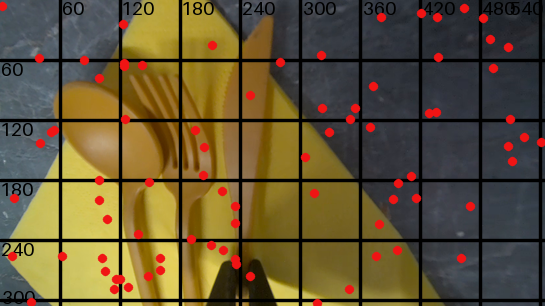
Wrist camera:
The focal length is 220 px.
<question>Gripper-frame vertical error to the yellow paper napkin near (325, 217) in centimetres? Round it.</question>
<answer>3 up</answer>
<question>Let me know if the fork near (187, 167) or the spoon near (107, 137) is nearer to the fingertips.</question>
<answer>fork</answer>
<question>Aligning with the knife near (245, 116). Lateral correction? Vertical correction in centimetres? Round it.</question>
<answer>0 to the right and 6 up</answer>
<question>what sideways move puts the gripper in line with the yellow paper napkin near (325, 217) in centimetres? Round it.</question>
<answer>3 to the right</answer>
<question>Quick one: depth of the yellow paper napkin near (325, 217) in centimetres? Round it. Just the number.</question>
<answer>8</answer>
